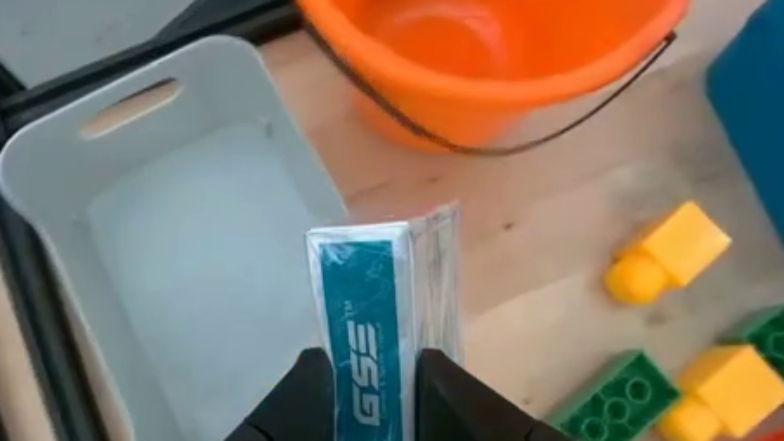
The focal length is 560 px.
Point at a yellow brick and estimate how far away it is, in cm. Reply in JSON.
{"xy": [729, 377], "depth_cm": 28.3}
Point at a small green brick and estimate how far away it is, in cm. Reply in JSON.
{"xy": [628, 396], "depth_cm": 28.9}
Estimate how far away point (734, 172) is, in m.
0.334
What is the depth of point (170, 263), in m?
0.323
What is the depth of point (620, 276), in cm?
30.4
